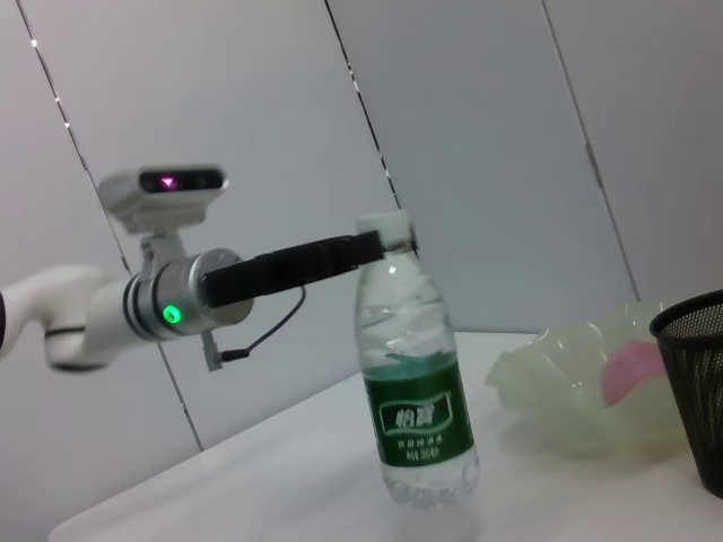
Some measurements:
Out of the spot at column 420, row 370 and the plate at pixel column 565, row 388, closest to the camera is the spot at column 420, row 370.
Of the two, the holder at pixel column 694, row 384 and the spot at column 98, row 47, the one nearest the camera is the holder at pixel column 694, row 384.
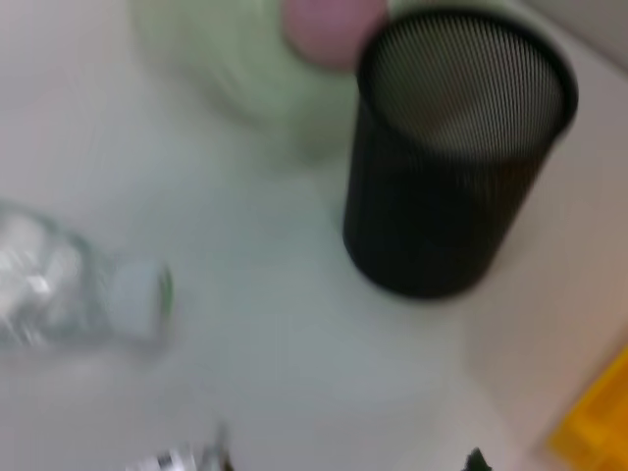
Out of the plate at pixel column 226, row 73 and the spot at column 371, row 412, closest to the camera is the spot at column 371, row 412.
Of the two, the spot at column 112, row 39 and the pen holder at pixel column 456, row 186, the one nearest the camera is the pen holder at pixel column 456, row 186.
